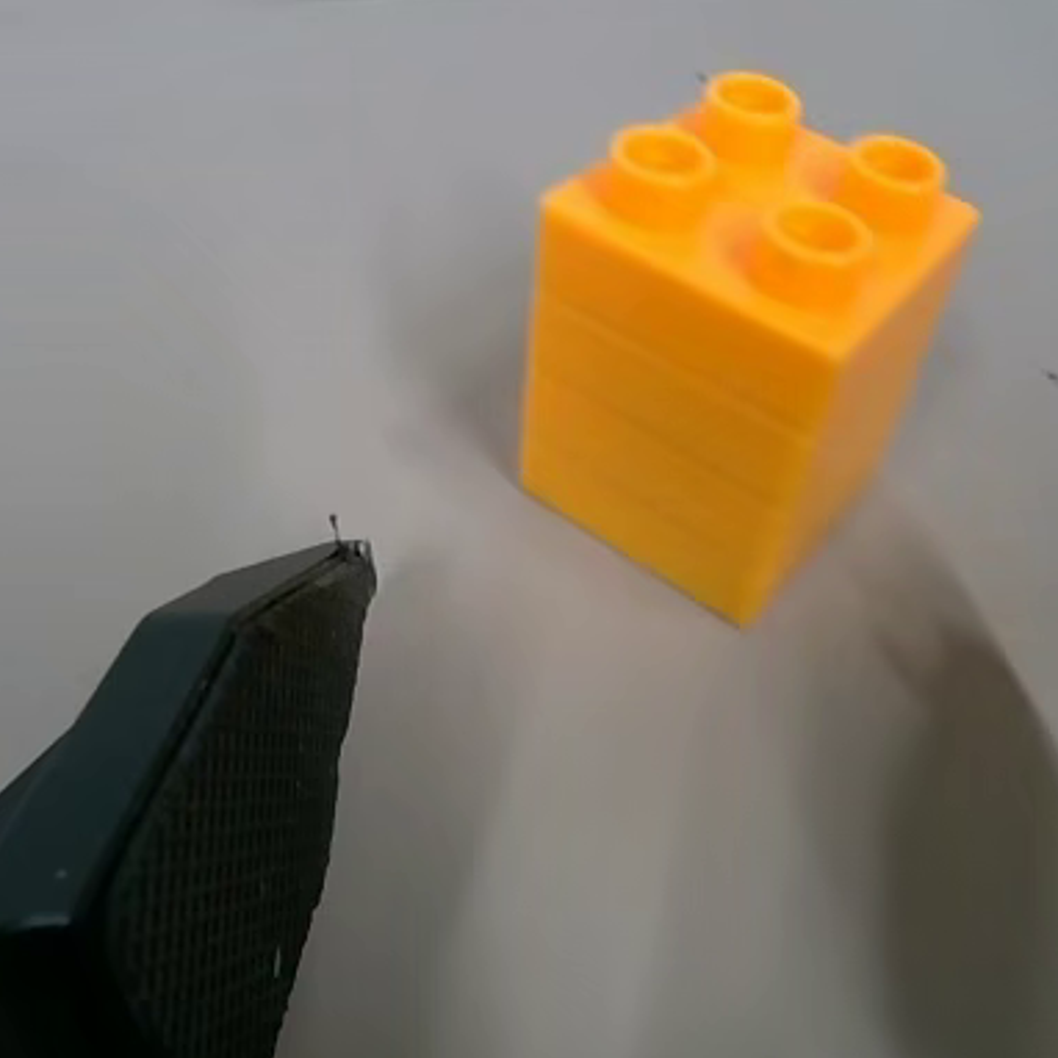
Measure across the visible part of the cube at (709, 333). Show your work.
Real size ≈ 4.7 cm
Opposite edges: (612, 545), (805, 127)
Apparent size = √((805 − 612)² + (545 − 127)²) = 460 px
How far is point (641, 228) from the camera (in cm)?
9.7
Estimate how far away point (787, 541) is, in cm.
10.8
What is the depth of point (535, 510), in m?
0.122
